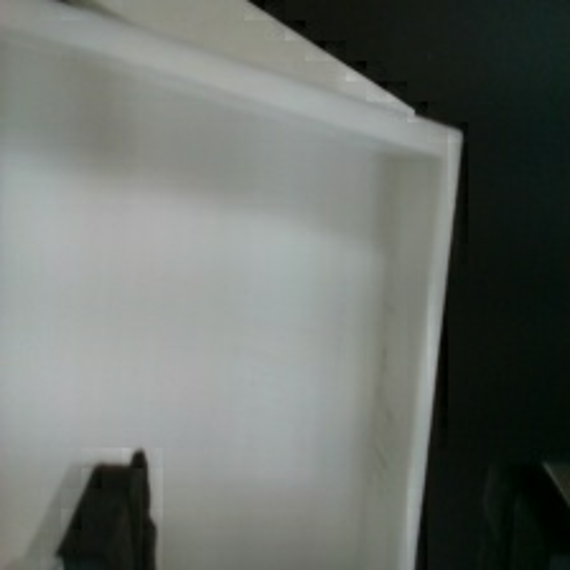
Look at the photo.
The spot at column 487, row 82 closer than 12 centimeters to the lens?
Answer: nope
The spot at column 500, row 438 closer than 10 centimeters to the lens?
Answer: nope
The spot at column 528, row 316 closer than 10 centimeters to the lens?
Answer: nope
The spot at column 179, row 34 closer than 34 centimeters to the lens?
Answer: yep
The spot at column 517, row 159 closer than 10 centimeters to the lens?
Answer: nope
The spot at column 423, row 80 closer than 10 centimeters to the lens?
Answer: nope
